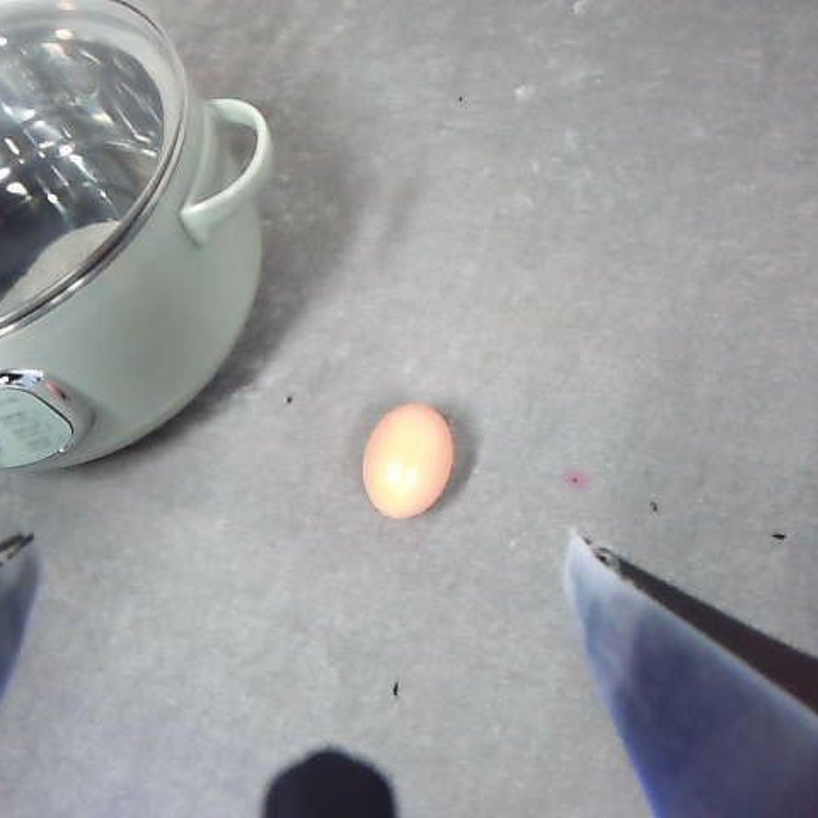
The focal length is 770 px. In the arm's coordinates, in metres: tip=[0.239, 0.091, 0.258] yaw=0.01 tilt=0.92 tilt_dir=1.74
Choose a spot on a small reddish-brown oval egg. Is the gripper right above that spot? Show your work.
Small reddish-brown oval egg: at (408, 462)
Where the gripper would land: (425, 741)
Offset right in the image ≈ 0.002 m
Offset up in the image ≈ 0.117 m
Image right, in the arm's axes = (cos(yaw), sin(yaw)) = (cos(0.01), sin(0.01)) = (1.000, 0.010)
Image up, in the arm's axes = (-sin(yaw), cos(yaw)) = (-0.010, 1.000)
Move = offset right * image right + offset up * image up = 0.002 * (1.000, 0.010) + 0.117 * (-0.010, 1.000) = (0.001, 0.117) m
Goal = tip + move = (0.239, 0.091) + (0.001, 0.117) = (0.240, 0.208) m
Distance to move = sqrt(0.001^2 + 0.117^2) = 0.117 m
Lined up (within 0.02 m)? 0.117 >= 0.02, so no
